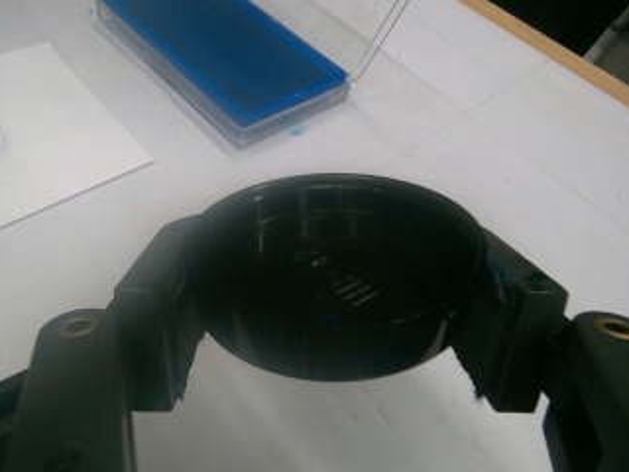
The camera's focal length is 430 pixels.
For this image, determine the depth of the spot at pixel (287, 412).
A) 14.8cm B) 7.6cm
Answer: A)
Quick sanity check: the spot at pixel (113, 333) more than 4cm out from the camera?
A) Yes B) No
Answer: A)
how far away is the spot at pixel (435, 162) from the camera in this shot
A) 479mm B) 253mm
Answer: B)
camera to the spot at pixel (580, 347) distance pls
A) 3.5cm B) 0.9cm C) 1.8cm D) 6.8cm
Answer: D)
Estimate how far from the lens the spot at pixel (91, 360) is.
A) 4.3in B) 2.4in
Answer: B)
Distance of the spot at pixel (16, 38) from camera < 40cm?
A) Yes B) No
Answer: A)
